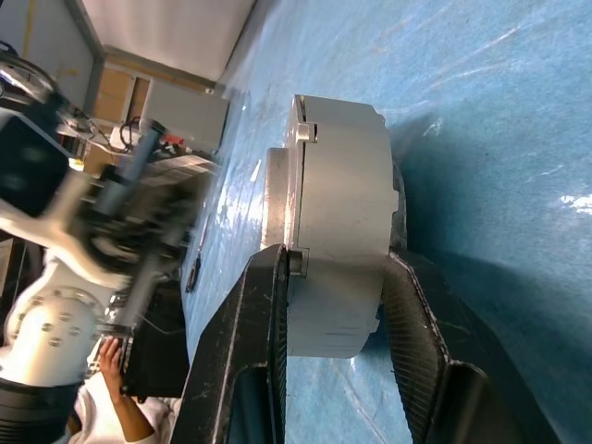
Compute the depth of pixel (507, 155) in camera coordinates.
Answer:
0.093 m.
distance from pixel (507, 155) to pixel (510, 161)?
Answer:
0.002 m.
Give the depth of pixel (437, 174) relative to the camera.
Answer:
0.117 m.
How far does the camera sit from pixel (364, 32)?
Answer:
0.198 m.
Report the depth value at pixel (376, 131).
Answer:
0.099 m.
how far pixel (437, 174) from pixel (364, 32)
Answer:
0.120 m.
